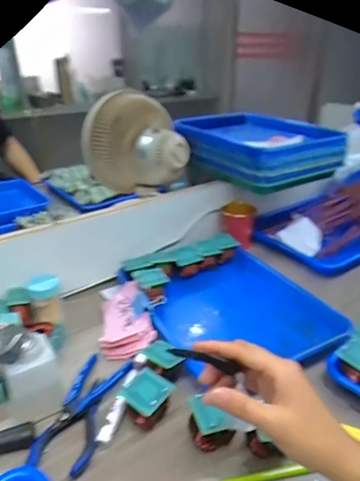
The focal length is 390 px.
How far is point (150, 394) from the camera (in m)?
0.409
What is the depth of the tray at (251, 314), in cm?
60.2
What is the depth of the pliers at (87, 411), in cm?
44.5
